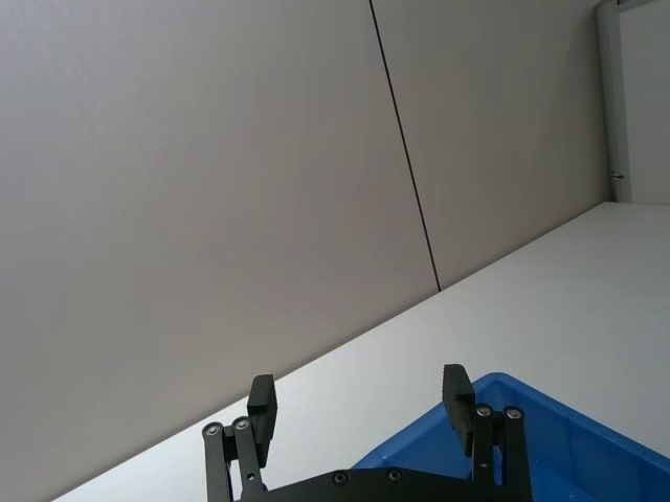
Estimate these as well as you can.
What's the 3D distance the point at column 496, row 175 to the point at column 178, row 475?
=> About 60.9 cm.
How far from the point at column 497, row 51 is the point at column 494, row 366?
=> About 47.1 cm.
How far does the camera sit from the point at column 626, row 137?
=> About 71.9 cm.
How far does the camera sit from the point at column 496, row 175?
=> About 67.5 cm.
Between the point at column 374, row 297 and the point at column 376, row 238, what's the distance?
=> About 8.7 cm.
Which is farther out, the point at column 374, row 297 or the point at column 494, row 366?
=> The point at column 374, row 297.
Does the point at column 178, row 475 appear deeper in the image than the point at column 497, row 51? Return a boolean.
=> False
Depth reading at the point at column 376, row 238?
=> About 59.6 cm.
